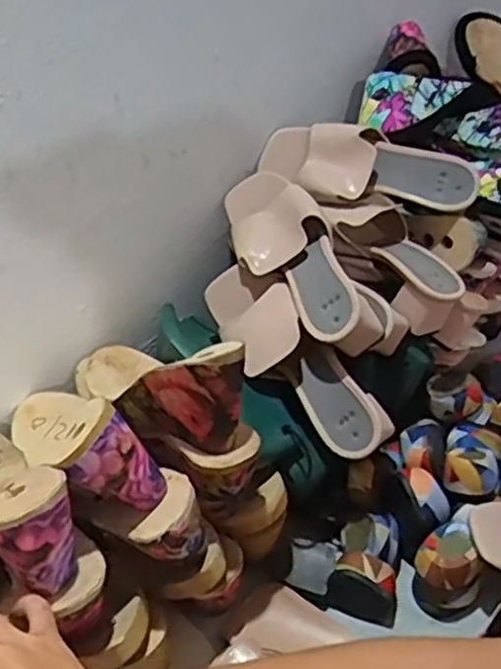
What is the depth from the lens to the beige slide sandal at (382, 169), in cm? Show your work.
Edges: (259, 156), (477, 176)
Actual span parallel to the image plane ≈ 23.7 cm
Apparent span = sqrt((477 - 259)^2 + (176 - 156)^2) = 219 px
Focal length ≈ 690 px
Depth = focal length * actual span / apparent span = 690 * 23.7 / 219 = 74.7 cm
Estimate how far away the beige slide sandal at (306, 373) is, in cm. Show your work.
Edges: (223, 274), (365, 457)
Actual span parallel to the image plane ≈ 22.7 cm
Apparent span = sqrt((365 - 223)^2 + (457 - 274)^2) = 232 px
Depth = focal length * actual span / apparent span = 690 * 22.7 / 232 = 67.5 cm
